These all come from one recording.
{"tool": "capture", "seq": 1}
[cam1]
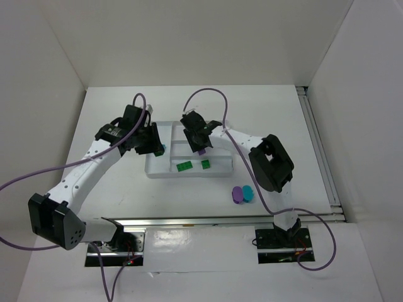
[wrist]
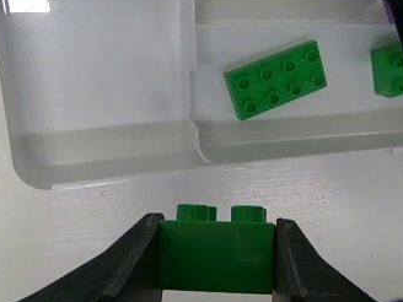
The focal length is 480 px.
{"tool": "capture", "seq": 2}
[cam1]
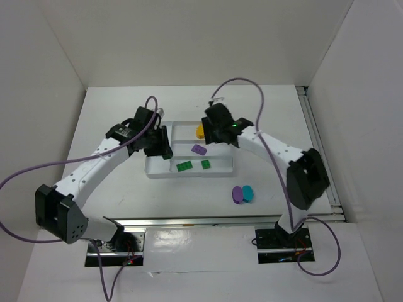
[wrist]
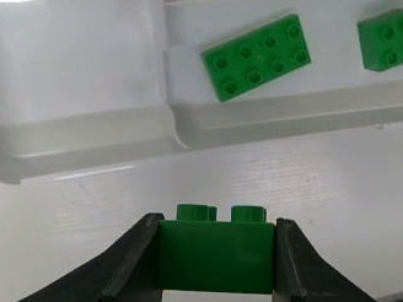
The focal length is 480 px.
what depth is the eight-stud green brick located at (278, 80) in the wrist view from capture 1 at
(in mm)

309

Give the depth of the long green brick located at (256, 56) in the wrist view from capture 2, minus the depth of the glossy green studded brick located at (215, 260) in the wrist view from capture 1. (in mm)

160

